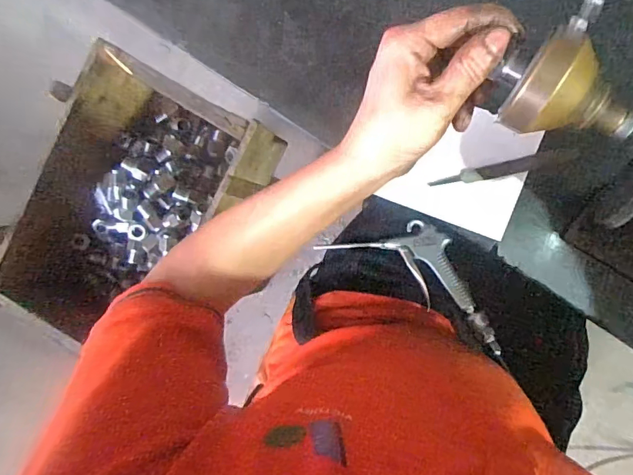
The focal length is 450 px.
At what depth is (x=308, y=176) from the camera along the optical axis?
30.8 centimetres

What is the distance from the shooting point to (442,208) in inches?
16.98

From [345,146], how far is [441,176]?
168 mm

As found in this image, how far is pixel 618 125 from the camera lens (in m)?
0.252

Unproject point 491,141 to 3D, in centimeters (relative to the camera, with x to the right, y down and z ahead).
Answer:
(16.4, -9.0, 41.8)

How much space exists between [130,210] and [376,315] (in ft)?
1.111

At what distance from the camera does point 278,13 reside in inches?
17.91

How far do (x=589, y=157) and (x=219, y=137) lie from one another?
1.490ft

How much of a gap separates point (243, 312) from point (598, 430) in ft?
2.699

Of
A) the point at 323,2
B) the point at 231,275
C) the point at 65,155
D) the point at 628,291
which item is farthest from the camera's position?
the point at 65,155

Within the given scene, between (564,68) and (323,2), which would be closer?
(564,68)

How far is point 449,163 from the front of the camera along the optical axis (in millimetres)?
428

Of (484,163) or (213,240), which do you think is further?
(484,163)

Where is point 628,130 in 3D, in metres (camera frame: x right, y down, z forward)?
(0.177, -0.060, 0.250)

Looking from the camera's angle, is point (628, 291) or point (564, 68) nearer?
point (564, 68)

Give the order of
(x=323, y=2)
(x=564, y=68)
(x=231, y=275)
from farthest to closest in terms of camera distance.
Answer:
(x=323, y=2)
(x=231, y=275)
(x=564, y=68)

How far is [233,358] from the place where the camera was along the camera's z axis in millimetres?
1048

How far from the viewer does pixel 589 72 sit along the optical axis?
9.48 inches

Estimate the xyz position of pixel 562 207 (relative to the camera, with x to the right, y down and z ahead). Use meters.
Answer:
(0.230, -0.028, 0.414)

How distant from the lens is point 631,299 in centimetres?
40.5

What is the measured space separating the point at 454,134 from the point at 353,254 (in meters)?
0.209

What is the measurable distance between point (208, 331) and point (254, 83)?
0.867ft

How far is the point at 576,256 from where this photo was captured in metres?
0.411
